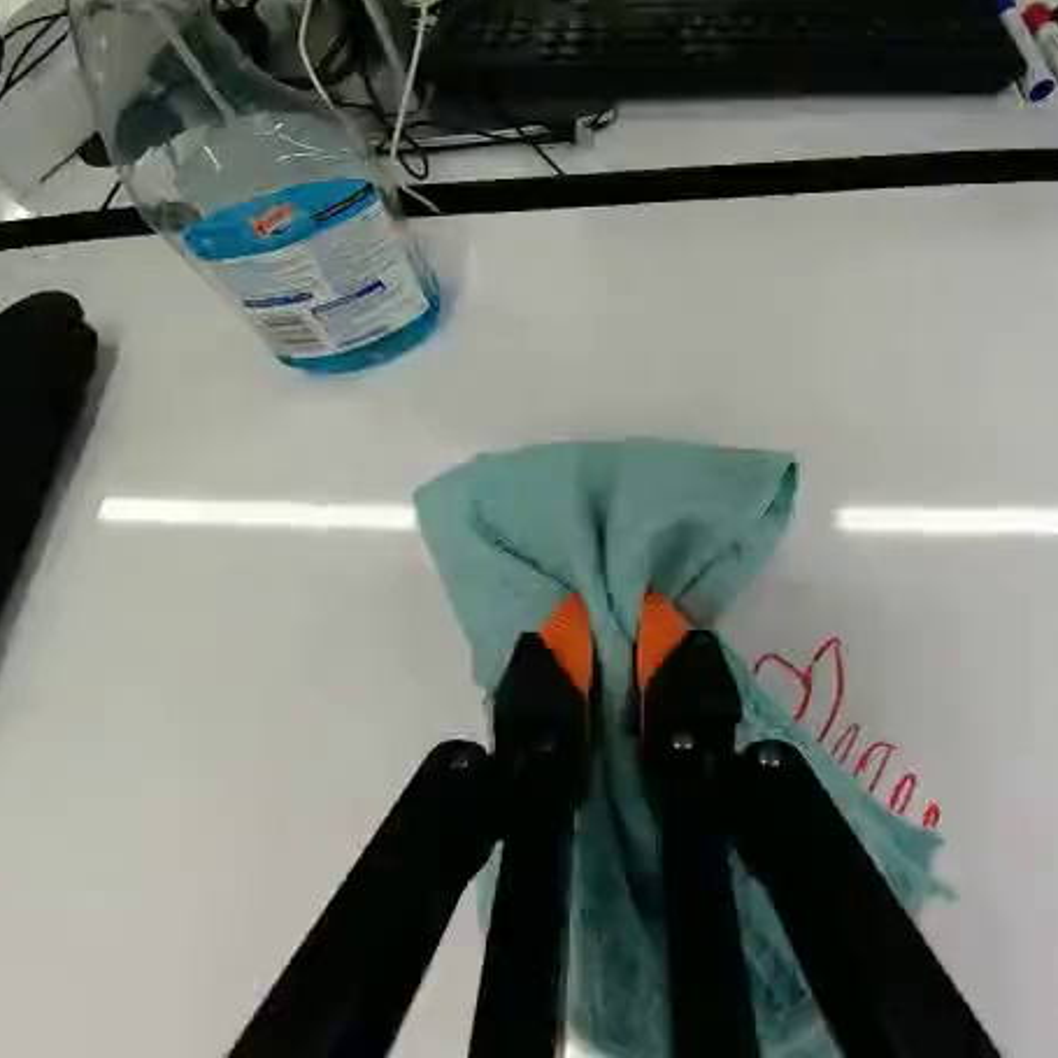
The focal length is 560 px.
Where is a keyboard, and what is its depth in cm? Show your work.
Position in the image: (740, 40)
Edges: (426, 46), (1009, 37)
Span in pixels = sqrt((1009 - 426)^2 + (46 - 37)^2) = 583 px
True span ≈ 43.0 cm
Distance = focal length * true span / span in pixels = 560 * 43.0 / 583 = 41.3 cm
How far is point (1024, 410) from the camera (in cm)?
31.4
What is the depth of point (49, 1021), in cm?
22.2
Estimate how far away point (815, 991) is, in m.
0.100
